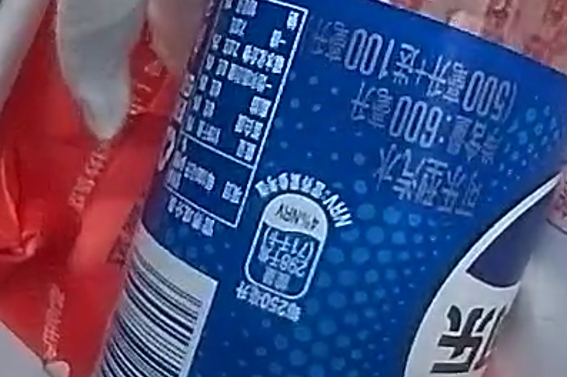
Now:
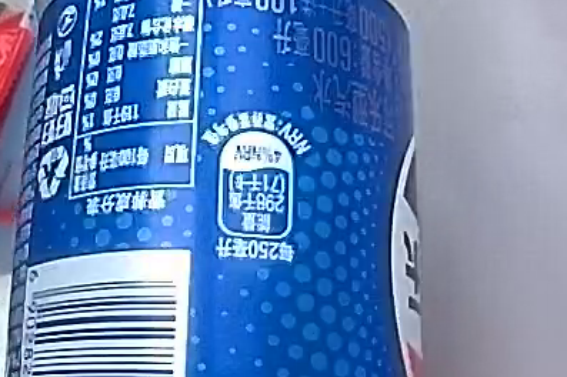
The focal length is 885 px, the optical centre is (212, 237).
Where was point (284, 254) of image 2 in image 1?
moved
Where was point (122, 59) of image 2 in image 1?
moved
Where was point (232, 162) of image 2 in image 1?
moved
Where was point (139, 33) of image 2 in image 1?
moved
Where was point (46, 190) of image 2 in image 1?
moved
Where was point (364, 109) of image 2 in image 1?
moved
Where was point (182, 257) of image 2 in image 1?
moved
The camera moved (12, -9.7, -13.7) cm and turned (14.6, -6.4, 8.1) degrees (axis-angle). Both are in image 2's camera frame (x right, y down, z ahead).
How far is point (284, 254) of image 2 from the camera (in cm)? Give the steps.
Same point in image 1: it moved, so can't triangulate
Estimated depth ≈ 10.3 cm
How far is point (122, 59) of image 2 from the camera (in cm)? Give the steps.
Same point in image 1: it moved, so can't triangulate
Estimated depth ≈ 11.0 cm
